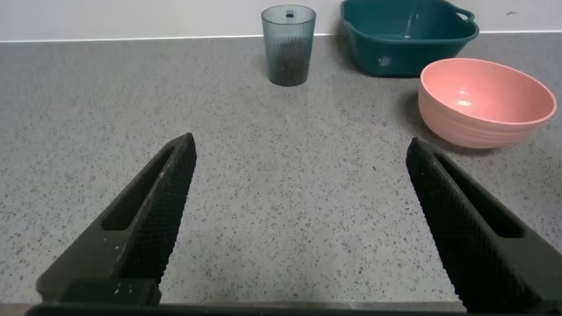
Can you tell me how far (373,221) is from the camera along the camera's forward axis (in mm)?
303

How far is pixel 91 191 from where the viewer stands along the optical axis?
13.26 inches

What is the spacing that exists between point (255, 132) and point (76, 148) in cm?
25.0

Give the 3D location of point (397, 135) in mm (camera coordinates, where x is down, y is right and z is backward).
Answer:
(-30, 170, -396)

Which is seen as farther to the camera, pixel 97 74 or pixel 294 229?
pixel 97 74

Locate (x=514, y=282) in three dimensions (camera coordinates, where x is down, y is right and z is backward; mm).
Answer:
(29, 55, -65)

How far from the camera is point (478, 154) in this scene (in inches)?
14.46

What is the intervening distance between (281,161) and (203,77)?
0.258m

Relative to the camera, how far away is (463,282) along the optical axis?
0.082 metres

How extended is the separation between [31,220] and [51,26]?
1.757ft

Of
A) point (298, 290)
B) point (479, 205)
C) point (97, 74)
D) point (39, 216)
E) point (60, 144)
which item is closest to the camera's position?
point (479, 205)

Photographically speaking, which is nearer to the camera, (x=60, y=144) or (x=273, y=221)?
(x=273, y=221)

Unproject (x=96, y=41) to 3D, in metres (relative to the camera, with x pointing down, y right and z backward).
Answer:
(-0.264, -0.411, -0.644)

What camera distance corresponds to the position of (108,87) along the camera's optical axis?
1.654 ft

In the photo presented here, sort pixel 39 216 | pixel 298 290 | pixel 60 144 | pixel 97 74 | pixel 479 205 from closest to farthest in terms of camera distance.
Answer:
pixel 479 205 < pixel 298 290 < pixel 39 216 < pixel 60 144 < pixel 97 74

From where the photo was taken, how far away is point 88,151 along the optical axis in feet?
1.270

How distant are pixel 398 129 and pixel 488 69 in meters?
0.146

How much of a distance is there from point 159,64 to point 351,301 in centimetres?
53.1

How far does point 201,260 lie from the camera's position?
0.904ft

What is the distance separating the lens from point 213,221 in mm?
306

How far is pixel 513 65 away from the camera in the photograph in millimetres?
522

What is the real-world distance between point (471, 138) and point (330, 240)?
209 millimetres
